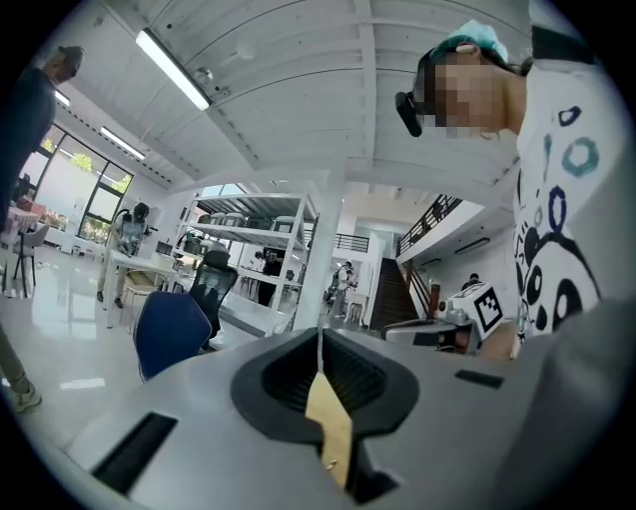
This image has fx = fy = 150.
> So is the spot at pixel (x=267, y=176) further from the camera than 20 feet, would you say? Answer yes or no.
no
> What's the distance between the spot at pixel (x=412, y=188) and the spot at pixel (x=267, y=176)? Round it.
8 feet
> The spot at pixel (x=214, y=163) closer than the spot at pixel (x=250, y=149)? Answer yes or no.
no
> How far does the camera sit from the spot at pixel (x=213, y=155)? Round it.
8 feet
> From the camera's point of view, is the spot at pixel (x=412, y=188) more than 5 feet away? Answer yes or no.
yes
> how far away is the spot at pixel (x=269, y=194) from the camera in this shot
Round it.
5 feet
> How far away does the spot at pixel (x=258, y=306) sit from the point where this was shot? Round it.
6 feet
